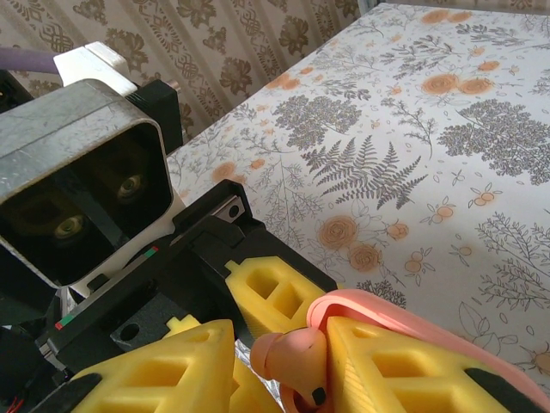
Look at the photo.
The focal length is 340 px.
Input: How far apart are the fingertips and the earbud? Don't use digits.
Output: one centimetre
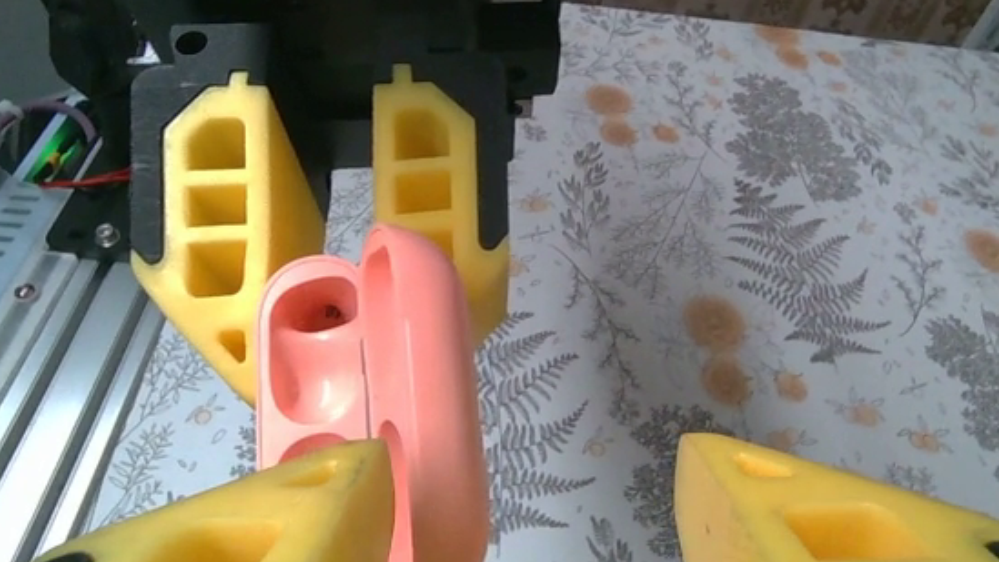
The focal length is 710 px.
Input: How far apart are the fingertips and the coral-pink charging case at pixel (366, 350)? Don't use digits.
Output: four centimetres
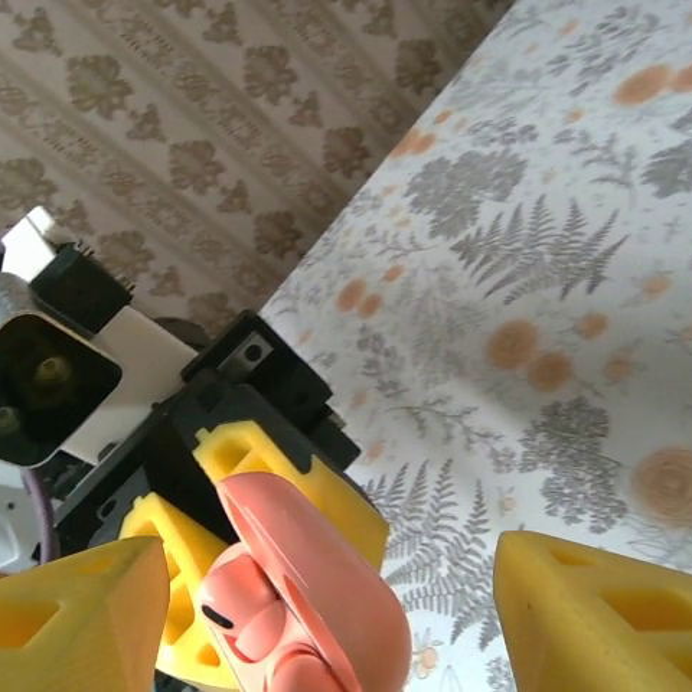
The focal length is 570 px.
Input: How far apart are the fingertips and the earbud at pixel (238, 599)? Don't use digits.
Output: three centimetres
